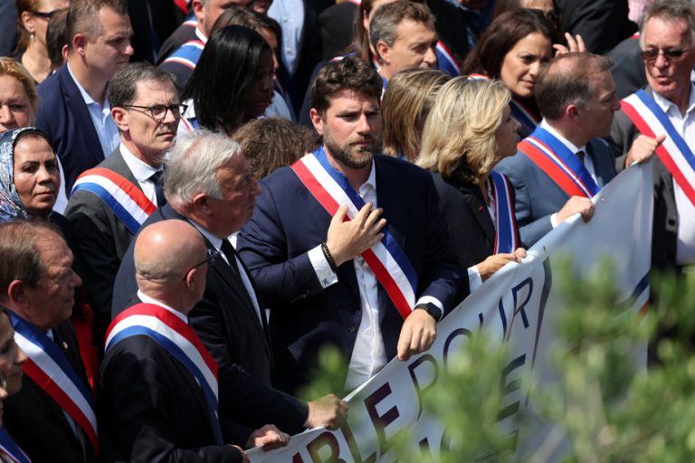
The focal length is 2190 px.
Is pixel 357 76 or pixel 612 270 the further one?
pixel 357 76

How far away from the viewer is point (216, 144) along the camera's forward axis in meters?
8.43

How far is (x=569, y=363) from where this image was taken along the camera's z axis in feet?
8.92

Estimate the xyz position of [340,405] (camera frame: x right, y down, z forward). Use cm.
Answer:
(-1, 30, 383)

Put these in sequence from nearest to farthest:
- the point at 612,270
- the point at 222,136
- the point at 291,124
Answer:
1. the point at 612,270
2. the point at 222,136
3. the point at 291,124

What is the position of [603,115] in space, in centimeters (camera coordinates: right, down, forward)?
(144, -65, 1230)

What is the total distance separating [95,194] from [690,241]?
451 centimetres

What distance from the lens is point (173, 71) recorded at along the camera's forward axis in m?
13.8

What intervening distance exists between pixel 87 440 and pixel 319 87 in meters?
2.98

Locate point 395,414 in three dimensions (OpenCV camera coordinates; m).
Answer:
(0.18, 0.70, 8.33)

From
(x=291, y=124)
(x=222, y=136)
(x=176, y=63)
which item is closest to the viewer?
(x=222, y=136)

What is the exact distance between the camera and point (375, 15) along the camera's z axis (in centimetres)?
1462

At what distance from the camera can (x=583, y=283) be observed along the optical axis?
2.83 metres

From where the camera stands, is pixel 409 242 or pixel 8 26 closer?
pixel 409 242

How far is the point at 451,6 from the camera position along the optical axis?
684 inches

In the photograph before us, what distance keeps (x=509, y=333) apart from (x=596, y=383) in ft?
23.5

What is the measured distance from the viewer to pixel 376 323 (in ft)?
30.9

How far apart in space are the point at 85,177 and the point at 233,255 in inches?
66.1

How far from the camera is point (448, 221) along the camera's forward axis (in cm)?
1041

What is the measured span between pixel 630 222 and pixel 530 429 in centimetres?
900

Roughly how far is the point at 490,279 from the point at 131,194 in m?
1.67

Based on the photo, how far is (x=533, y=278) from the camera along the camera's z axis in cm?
1003

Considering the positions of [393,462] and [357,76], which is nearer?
[393,462]
